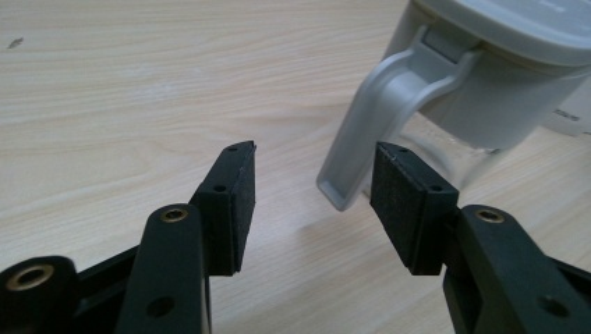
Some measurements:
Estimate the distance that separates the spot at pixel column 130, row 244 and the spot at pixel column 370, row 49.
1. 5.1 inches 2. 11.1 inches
2. 11.1 inches
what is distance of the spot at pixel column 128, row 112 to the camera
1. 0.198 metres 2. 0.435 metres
1. 0.198 metres
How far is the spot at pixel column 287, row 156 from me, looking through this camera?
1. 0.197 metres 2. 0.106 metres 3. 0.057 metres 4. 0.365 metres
1. 0.197 metres
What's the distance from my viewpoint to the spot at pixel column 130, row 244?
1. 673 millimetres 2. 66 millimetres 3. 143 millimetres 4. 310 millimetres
3. 143 millimetres
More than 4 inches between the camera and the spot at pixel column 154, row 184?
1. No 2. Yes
2. Yes
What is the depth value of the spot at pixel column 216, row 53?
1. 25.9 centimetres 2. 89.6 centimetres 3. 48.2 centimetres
1. 25.9 centimetres
